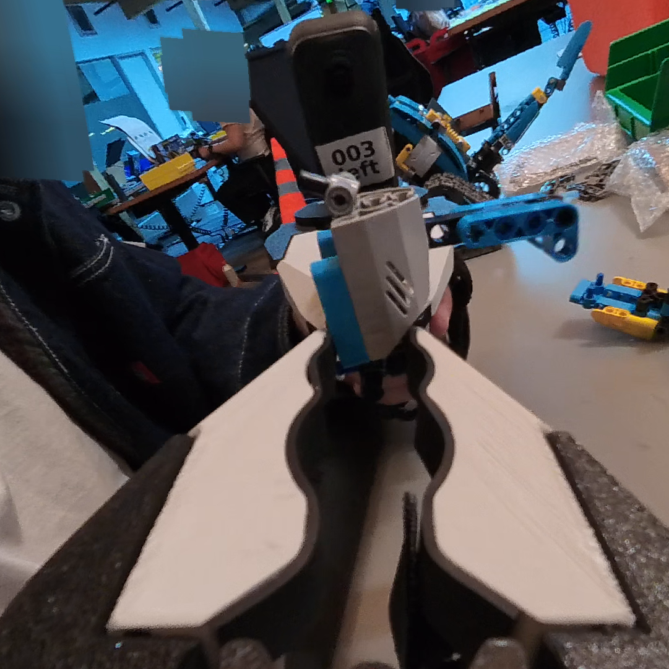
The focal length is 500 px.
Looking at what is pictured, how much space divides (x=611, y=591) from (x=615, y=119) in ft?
2.19

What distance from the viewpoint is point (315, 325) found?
16.8 centimetres

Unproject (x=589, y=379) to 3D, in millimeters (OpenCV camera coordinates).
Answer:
(161, 30, 296)

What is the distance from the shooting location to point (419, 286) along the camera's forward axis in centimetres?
13.6

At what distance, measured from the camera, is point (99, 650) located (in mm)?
59

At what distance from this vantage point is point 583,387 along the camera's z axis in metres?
0.29

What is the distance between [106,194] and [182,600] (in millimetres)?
4557

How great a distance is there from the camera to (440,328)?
251 millimetres

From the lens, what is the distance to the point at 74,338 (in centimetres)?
35.2

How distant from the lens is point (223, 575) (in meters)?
0.07

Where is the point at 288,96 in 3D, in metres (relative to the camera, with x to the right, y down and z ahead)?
(-0.099, -0.581, 1.330)

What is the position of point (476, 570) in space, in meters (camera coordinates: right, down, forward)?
(0.020, 0.033, 0.064)

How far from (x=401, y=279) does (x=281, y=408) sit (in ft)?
0.17

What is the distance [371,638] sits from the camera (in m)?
0.21

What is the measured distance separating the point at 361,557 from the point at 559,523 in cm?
20.8

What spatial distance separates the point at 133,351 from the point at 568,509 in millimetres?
350

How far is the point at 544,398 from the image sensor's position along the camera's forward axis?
0.980 ft
